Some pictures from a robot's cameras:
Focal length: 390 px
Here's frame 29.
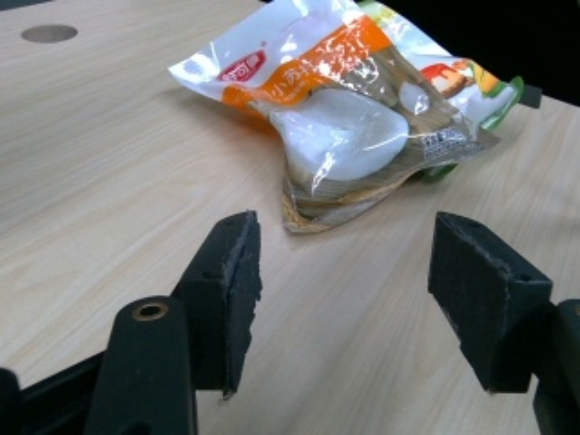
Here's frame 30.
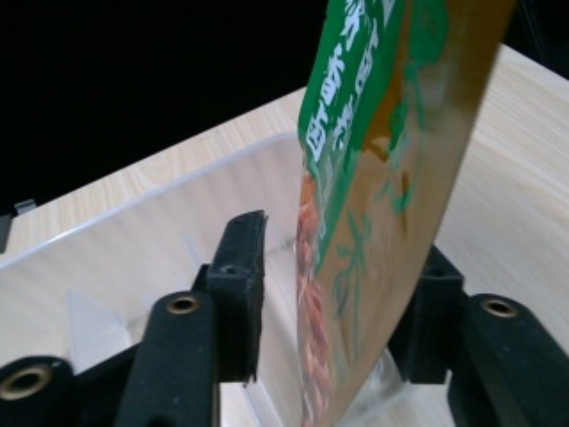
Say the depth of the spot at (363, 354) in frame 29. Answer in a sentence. Seen from the camera, the spot at (363, 354) in frame 29 lies at a depth of 183 mm.
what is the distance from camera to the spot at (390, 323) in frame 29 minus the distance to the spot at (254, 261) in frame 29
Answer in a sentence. From the viewpoint, the spot at (390, 323) in frame 29 is farther than the spot at (254, 261) in frame 29 by approximately 97 mm.
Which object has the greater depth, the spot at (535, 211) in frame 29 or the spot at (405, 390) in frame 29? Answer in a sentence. Of the spot at (535, 211) in frame 29 and the spot at (405, 390) in frame 29, the more remote from the camera is the spot at (535, 211) in frame 29.
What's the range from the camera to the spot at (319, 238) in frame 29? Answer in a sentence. Relative to the camera, the spot at (319, 238) in frame 29 sits at a depth of 233 mm.
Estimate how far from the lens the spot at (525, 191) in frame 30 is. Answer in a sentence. Relative to the camera, the spot at (525, 191) in frame 30 sits at a depth of 283 mm.
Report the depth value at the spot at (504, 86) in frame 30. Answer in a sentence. Measured from the camera, the spot at (504, 86) in frame 30 is 350 mm away.
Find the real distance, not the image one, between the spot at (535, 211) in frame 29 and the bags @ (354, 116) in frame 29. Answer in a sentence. Between the spot at (535, 211) in frame 29 and the bags @ (354, 116) in frame 29, the distance is 141 mm.
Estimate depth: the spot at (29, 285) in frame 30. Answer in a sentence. In camera coordinates, the spot at (29, 285) in frame 30 has a depth of 218 mm.
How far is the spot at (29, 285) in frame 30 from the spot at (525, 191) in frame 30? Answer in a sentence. Measured in 3D, the distance from the spot at (29, 285) in frame 30 to the spot at (525, 191) in frame 30 is 333 mm.
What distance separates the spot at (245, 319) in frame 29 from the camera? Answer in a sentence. The distance between the lens and the spot at (245, 319) in frame 29 is 86 mm.
